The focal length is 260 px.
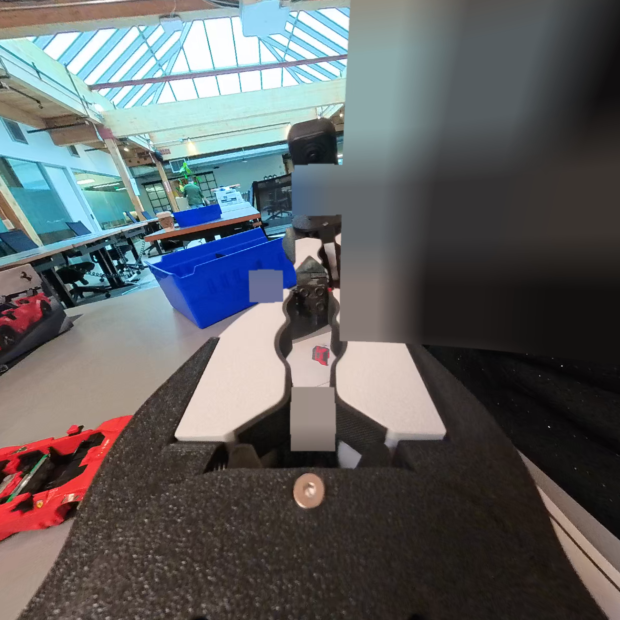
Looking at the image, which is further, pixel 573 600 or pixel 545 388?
pixel 545 388

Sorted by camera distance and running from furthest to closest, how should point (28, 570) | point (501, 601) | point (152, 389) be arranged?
point (152, 389), point (28, 570), point (501, 601)

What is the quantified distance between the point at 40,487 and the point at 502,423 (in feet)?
1.25

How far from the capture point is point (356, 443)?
73 mm

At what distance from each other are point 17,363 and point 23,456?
351 millimetres

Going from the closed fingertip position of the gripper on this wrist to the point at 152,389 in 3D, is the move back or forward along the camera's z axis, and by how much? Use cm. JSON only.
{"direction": "forward", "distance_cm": 16.0}

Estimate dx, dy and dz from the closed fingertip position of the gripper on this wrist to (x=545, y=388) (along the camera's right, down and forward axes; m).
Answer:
(0.201, 0.075, 0.077)

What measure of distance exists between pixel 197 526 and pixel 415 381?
0.06 metres

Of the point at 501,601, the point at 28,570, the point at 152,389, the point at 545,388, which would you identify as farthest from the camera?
the point at 152,389

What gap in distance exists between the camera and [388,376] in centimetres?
7.9

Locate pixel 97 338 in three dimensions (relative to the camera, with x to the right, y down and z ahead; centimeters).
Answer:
(-39.2, 5.3, 48.0)

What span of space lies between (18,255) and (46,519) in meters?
3.72

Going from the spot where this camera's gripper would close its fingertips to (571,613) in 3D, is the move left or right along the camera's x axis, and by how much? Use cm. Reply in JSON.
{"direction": "right", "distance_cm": 4.0}

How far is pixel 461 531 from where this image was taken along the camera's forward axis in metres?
0.04

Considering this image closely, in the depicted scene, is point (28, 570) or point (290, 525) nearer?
point (290, 525)

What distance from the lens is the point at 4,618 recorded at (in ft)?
0.46

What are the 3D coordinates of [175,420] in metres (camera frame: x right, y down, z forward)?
(-0.035, 0.028, 0.067)

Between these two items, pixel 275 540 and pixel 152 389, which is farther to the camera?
pixel 152 389

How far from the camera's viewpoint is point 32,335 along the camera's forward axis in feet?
1.59

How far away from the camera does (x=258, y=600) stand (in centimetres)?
3.8

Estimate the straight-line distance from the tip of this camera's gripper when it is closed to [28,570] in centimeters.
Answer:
24.0

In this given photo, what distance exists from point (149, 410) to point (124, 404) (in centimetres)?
28.4

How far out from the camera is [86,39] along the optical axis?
435.1 cm

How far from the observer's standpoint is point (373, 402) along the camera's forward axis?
71 mm

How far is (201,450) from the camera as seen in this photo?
6.1 cm

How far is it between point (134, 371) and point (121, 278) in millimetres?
4384

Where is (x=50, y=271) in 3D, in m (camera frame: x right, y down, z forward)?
(-2.600, -0.383, 2.603)
